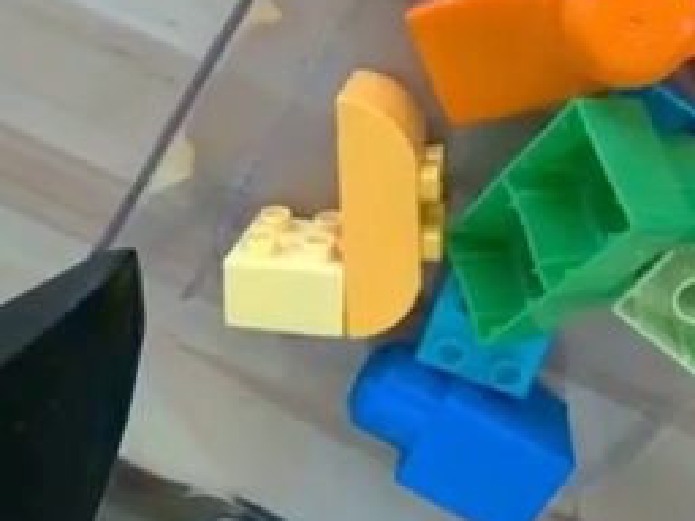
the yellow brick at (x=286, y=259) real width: 1.2 inches
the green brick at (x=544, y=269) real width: 1.5 inches
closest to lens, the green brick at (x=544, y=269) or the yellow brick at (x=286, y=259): the green brick
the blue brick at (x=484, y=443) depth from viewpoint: 9.2 inches
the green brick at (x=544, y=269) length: 2.6 inches
